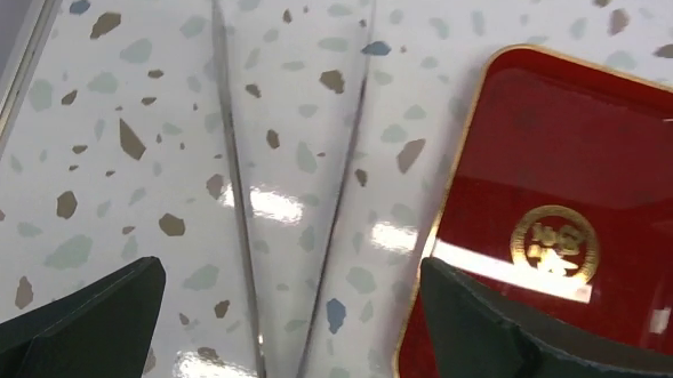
Q1. Which way does the red tray at pixel (557, 210) travel if it's shoved outward, away from the photo's middle, right or left?
Options: right | left
A1. right

Q2. On which side should I place a label so it sits over the red tray at pixel (557, 210), left or right?
Options: left | right
A2. right

Q3. If the round gold emblem were moved across to the opposite side of the gripper, which way would it go in the image, left or right?
Options: left | right
A3. left

